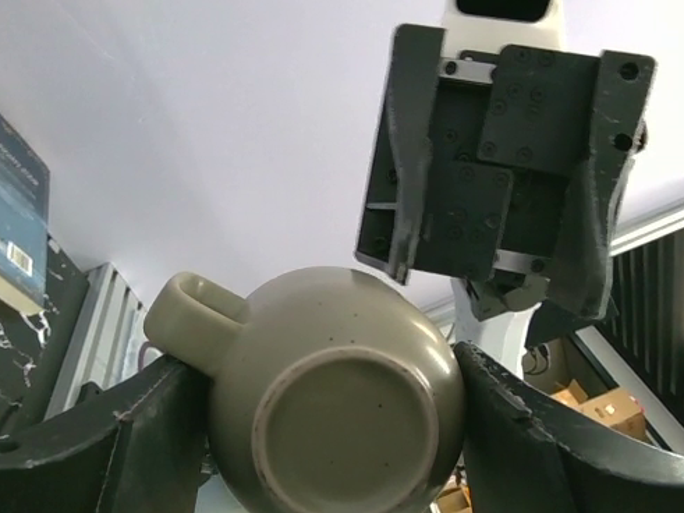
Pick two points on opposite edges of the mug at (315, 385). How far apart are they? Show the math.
Real size ≈ 5.7 cm
Edge pixels: (210, 442), (432, 324)
Size in pixels = √((432 − 210)² + (442 − 324)²) = 251 px
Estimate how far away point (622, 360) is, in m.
4.32
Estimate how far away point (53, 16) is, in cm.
54.6
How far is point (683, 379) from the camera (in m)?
3.72
